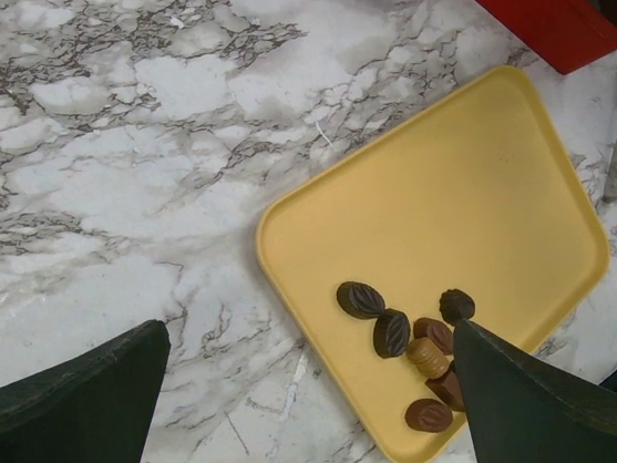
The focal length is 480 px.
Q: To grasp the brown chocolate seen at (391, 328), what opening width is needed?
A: 2.6 cm
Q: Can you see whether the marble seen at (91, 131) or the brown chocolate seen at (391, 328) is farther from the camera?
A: the brown chocolate
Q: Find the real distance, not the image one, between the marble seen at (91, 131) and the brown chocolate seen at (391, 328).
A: 23.1 cm
